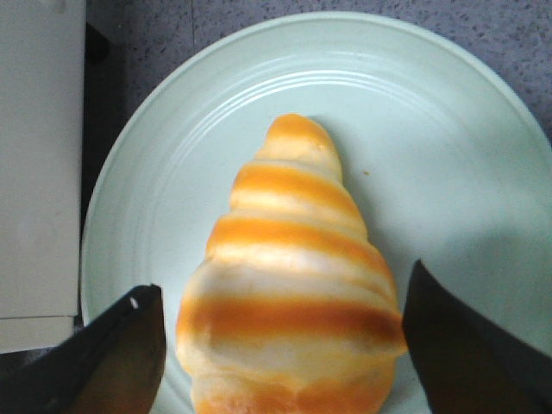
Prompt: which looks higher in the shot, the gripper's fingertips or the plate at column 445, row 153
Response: the plate at column 445, row 153

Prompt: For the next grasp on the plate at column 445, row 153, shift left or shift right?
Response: right

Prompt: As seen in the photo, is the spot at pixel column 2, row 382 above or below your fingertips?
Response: below

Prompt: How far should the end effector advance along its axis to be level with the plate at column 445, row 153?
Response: approximately 7.1 cm

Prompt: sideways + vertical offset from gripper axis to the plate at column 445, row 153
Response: right 6.6 cm, up 2.7 cm

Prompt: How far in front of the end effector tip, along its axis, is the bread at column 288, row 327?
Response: approximately 0.6 cm

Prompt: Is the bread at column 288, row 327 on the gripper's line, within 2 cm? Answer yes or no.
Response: yes

